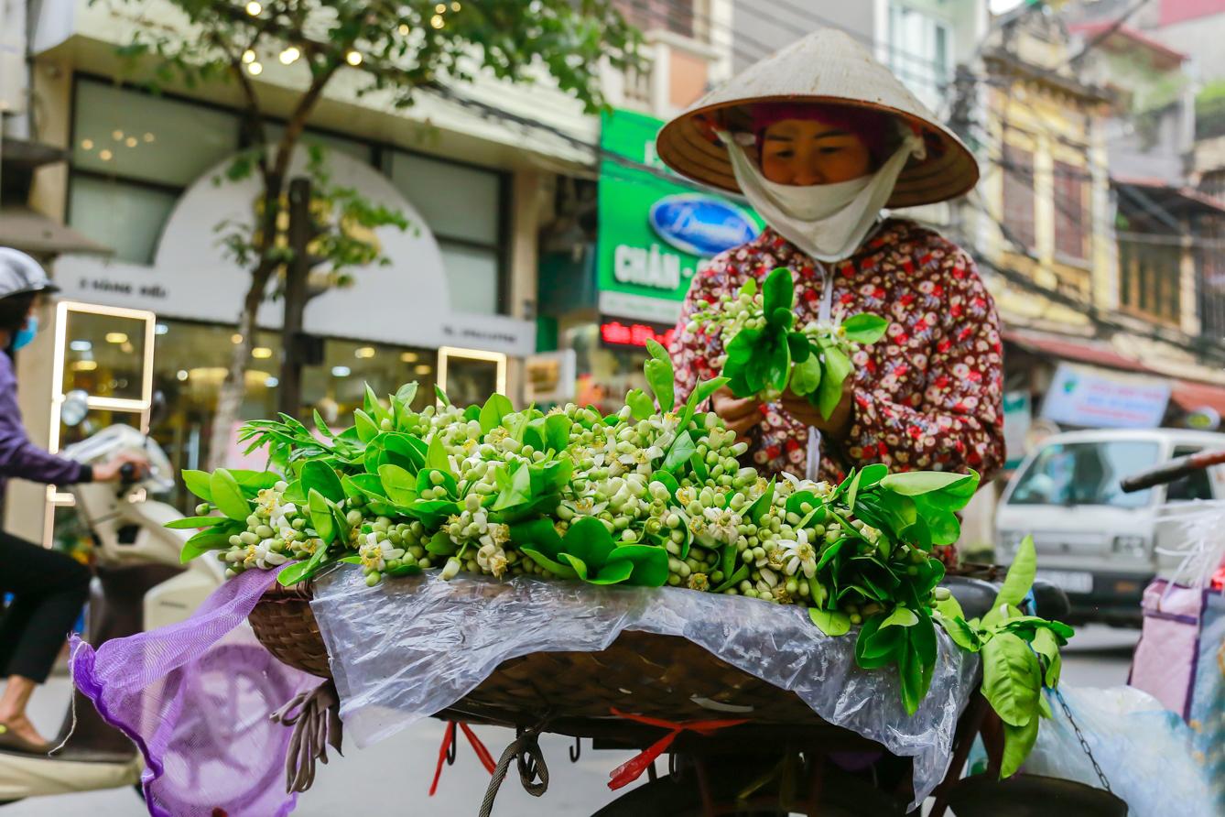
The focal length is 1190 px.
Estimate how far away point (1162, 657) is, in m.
2.508
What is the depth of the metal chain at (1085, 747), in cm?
191.0
